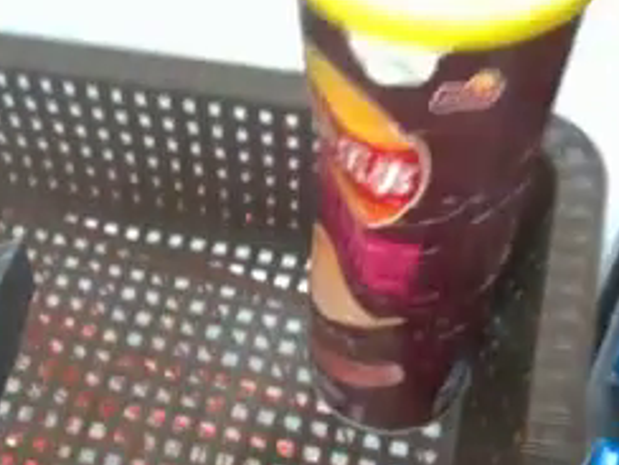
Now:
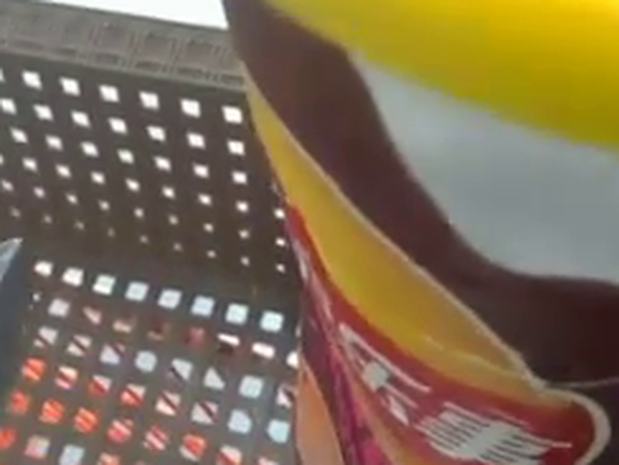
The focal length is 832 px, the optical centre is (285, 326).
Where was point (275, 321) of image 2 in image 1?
[291, 259]
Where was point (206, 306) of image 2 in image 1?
[244, 250]
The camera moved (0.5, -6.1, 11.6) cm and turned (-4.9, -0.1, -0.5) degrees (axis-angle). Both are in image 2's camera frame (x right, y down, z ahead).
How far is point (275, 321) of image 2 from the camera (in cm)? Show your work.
In image 1: (291, 259)
Lens distortion: small
Corrected for the turn = (291, 259) rotated by (4.9, 0.1, 0.5) degrees = (293, 187)
Parallax in y = 187 - 321 = -134 px
Pixels from centre = 187 - 326 = -139 px
Depth = (focal length * move down - pixels from centre * move ahead) / parallax = (832 * (-6.1) - (-139) * 11.6) / (-134) = (-5075.2 - (-1612.4)) / (-134) = -3462.8 / (-134) = 25.8 cm
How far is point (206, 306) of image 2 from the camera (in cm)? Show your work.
In image 1: (244, 250)
Lens distortion: small
Corrected for the turn = (244, 250) rotated by (4.9, 0.1, 0.5) degrees = (246, 177)
Parallax in y = 177 - 306 = -129 px
Pixels from centre = 177 - 326 = -149 px
Depth = (focal length * move down - pixels from centre * move ahead) / parallax = (832 * (-6.1) - (-149) * 11.6) / (-129) = (-5075.2 - (-1728.4)) / (-129) = -3346.8 / (-129) = 25.9 cm
